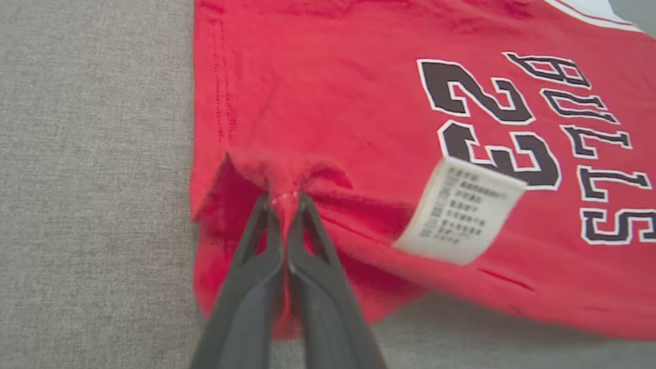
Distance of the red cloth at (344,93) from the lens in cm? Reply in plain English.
23.1 cm from the camera.

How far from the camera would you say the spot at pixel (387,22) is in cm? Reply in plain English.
About 27.3 cm from the camera.

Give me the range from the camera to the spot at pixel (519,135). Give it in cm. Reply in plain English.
About 25.6 cm.

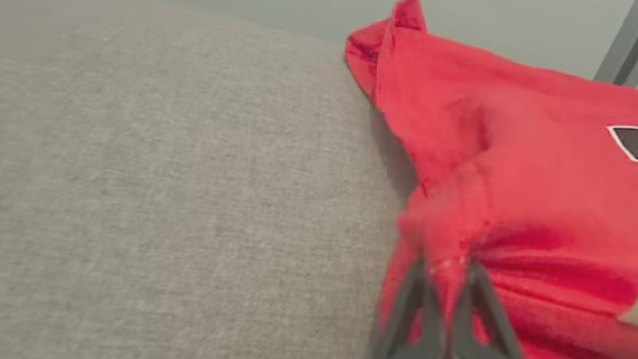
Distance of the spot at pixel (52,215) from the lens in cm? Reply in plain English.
18.5 cm from the camera.

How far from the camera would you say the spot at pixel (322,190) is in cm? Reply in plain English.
About 21.1 cm from the camera.

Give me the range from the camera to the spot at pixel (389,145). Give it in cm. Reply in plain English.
About 24.7 cm.

